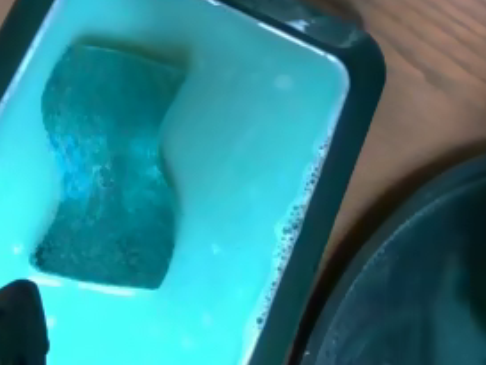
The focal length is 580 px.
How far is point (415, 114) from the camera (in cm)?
36.2
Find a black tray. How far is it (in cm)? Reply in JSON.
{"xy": [399, 364], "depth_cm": 33.0}
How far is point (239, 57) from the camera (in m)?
0.331
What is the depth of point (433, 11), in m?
0.377
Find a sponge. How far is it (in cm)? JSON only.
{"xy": [105, 244], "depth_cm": 27.8}
